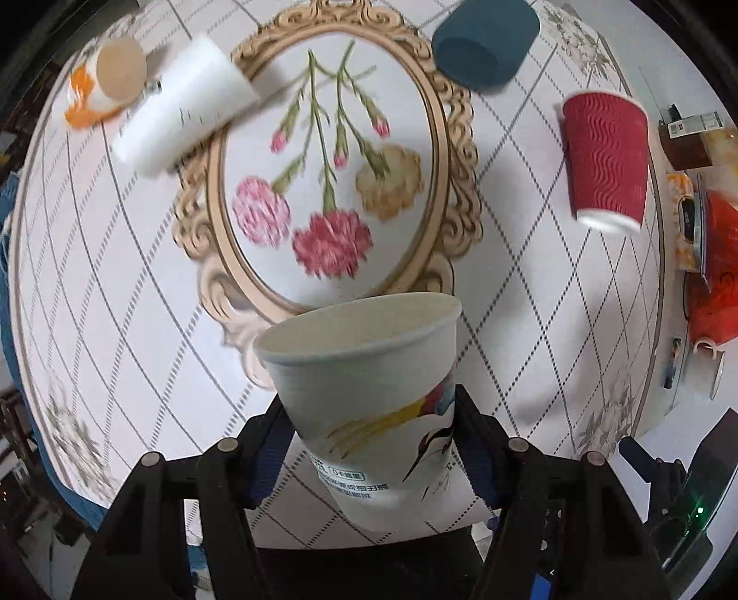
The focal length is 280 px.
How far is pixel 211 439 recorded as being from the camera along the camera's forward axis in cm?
18.7

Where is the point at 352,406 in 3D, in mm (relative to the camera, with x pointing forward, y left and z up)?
(73, 5, -25)

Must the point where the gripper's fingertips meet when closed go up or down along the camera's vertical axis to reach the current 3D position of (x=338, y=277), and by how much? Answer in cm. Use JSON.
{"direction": "up", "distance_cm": 5.8}

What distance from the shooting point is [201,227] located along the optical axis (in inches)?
6.48

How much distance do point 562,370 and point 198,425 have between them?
32.2cm

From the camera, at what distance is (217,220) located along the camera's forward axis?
0.543 ft

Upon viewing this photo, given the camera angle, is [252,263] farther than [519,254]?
No

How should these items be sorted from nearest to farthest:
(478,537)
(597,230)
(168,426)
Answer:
1. (168,426)
2. (597,230)
3. (478,537)

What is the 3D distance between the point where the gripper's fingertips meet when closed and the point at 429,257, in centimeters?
10.1

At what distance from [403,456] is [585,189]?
0.235 m

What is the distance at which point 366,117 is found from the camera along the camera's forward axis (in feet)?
0.546

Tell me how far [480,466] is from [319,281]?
0.144 meters

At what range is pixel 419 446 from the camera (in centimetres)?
8.1

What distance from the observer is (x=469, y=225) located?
0.187 metres

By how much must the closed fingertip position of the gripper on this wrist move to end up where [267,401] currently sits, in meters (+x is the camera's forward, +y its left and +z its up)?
(0.058, 0.075, -0.029)

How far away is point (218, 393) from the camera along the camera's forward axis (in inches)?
7.20

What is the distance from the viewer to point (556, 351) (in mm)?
213

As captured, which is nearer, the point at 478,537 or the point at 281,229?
the point at 281,229

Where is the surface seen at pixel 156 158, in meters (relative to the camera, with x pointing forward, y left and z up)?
(0.113, 0.128, 0.093)

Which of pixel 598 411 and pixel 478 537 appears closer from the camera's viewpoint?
pixel 598 411

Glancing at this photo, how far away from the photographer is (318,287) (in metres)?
0.182

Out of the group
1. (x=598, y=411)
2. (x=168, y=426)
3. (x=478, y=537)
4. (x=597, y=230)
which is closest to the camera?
(x=168, y=426)

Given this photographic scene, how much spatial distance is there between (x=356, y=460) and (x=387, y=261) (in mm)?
133

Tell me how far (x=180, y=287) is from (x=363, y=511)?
0.596 ft

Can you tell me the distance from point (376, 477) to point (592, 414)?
0.303 meters

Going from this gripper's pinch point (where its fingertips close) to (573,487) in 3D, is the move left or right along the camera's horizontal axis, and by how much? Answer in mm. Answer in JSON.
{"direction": "right", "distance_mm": 61}

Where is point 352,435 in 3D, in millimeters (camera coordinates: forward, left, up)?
(76, 5, -35)
